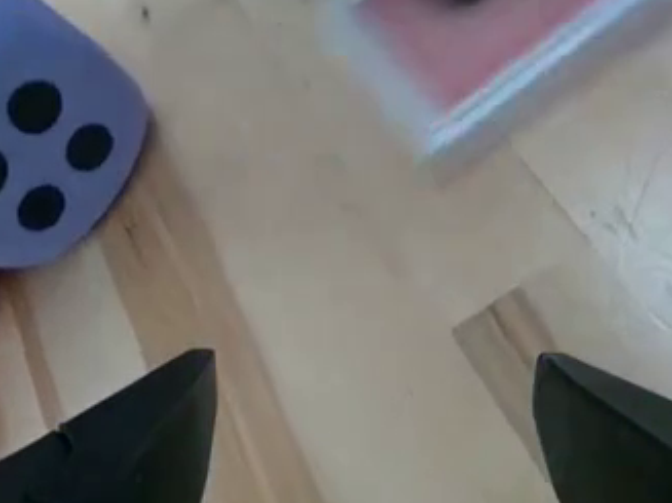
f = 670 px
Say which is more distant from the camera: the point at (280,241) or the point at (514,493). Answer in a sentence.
As for the point at (280,241) and the point at (514,493), the farther away is the point at (280,241).
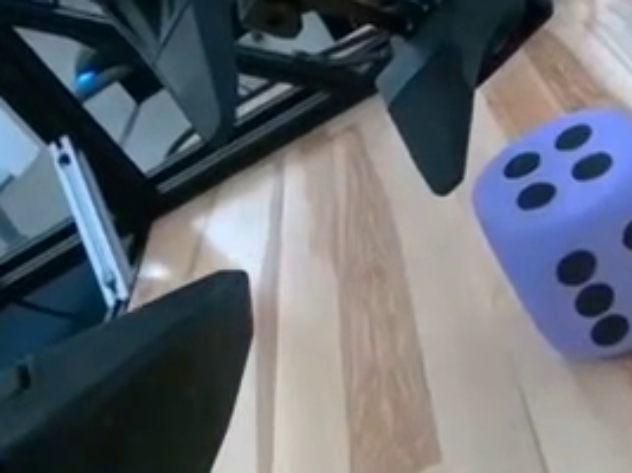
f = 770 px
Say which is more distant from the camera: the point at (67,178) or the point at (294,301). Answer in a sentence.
As for the point at (67,178) and the point at (294,301), the farther away is the point at (67,178).
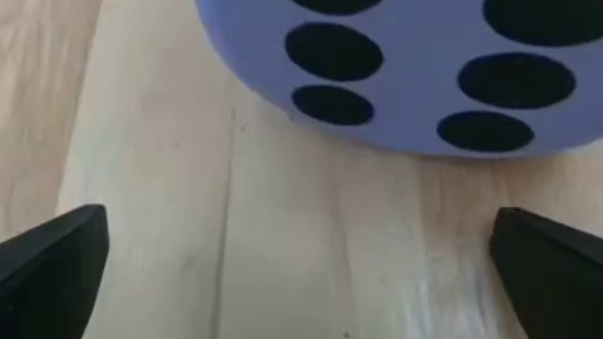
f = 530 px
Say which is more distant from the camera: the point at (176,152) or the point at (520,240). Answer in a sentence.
As for the point at (176,152) and the point at (520,240), the farther away is the point at (176,152).
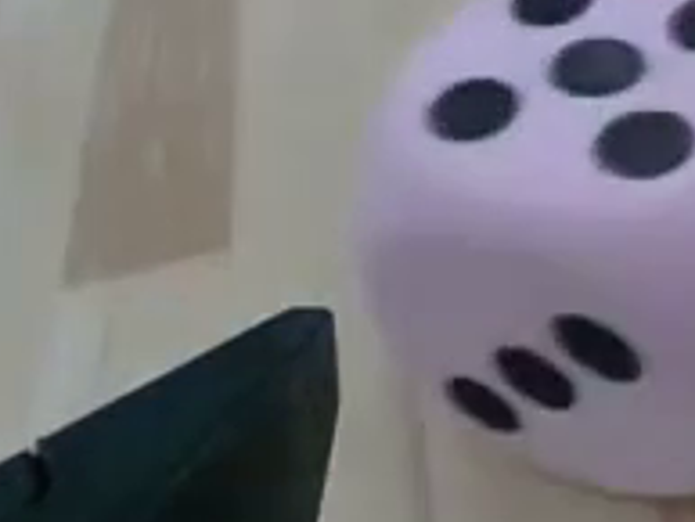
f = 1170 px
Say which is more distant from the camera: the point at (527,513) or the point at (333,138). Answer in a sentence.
As for the point at (527,513) and the point at (333,138), the farther away is the point at (333,138).
